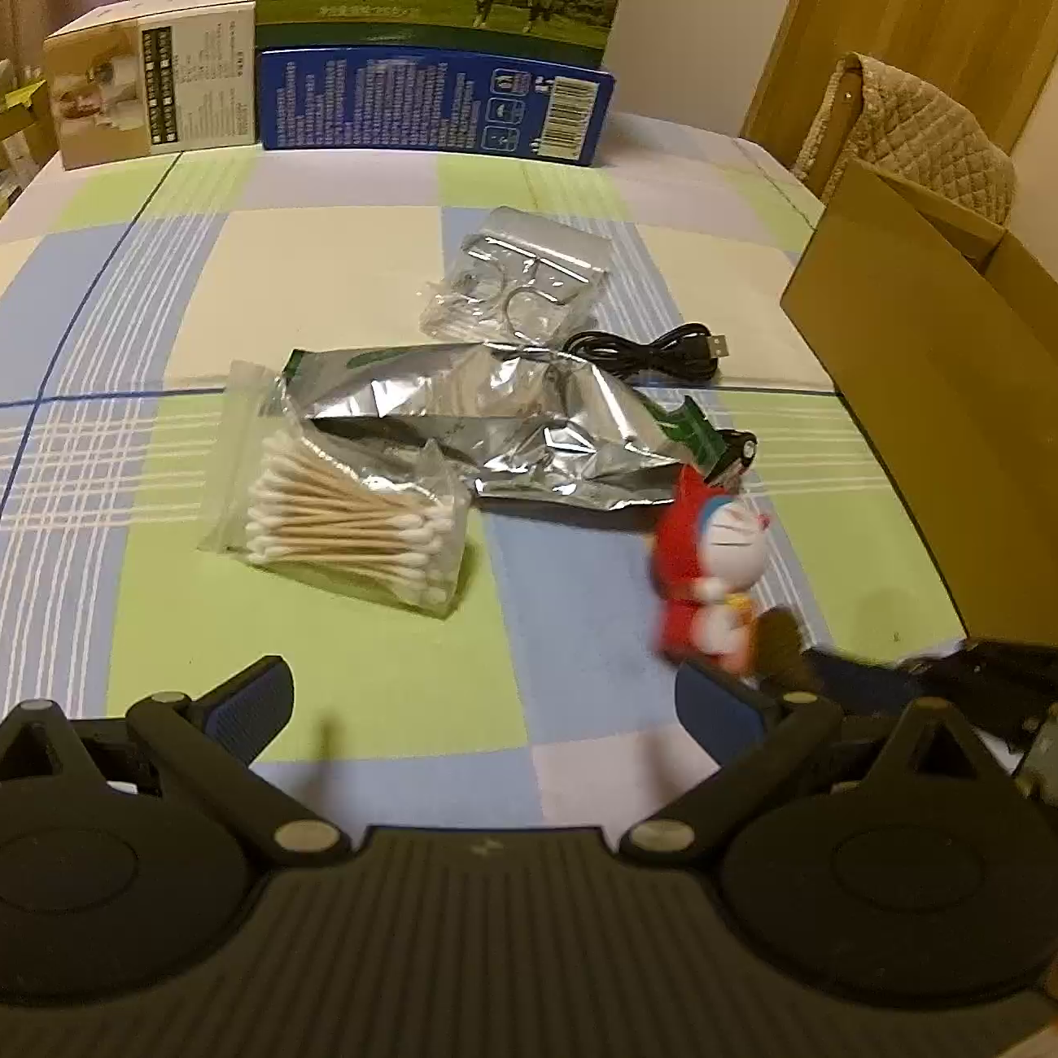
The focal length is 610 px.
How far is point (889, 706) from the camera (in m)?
0.17
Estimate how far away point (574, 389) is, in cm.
23.8
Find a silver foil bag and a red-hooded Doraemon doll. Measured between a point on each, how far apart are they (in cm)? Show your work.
Silver foil bag: at (532, 424), depth ≈ 23.2 cm
Red-hooded Doraemon doll: at (713, 548), depth ≈ 19.5 cm
Gap in the image plane ≈ 7.5 cm
Depth gap = 23.2 − 19.5 = 3.7 cm
Straight-line distance = √(gap in the image plane² + depth gap²) = √(7.5² + 3.7²) = 8.4 cm
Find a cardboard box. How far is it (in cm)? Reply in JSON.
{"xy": [984, 424], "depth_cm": 22.5}
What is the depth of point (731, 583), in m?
0.20
